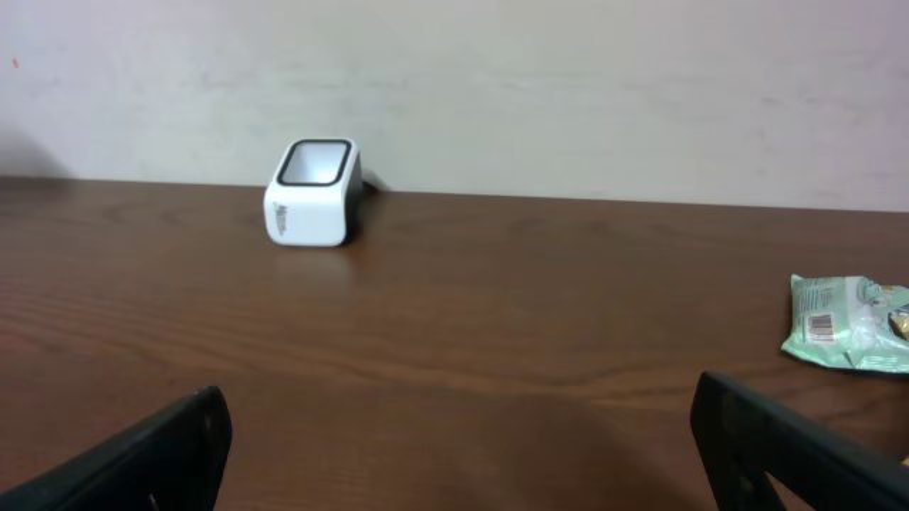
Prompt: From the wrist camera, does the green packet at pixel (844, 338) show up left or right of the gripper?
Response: My answer: right.

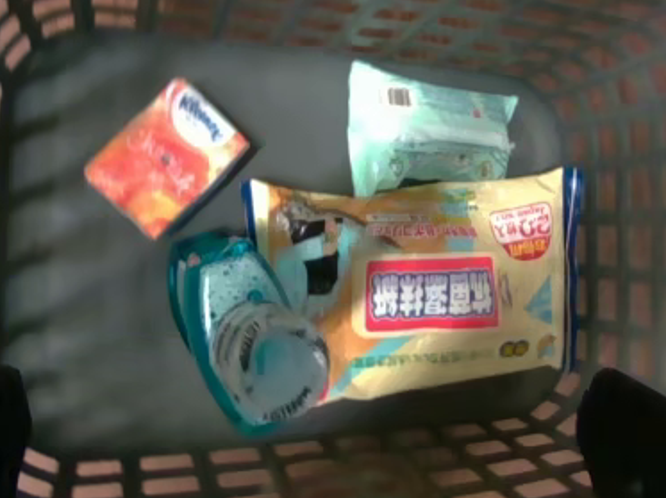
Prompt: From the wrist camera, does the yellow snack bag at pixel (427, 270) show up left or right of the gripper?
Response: My answer: right.

